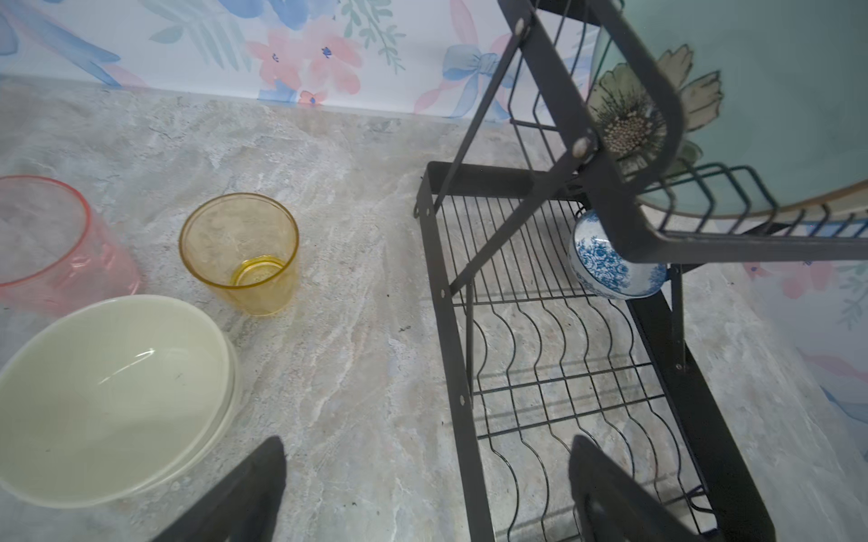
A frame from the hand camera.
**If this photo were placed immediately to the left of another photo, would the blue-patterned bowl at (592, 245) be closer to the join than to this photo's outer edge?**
yes

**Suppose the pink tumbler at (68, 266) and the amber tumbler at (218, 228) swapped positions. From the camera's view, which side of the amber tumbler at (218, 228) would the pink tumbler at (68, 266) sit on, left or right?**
right

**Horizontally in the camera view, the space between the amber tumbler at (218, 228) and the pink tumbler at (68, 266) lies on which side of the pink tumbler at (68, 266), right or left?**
right

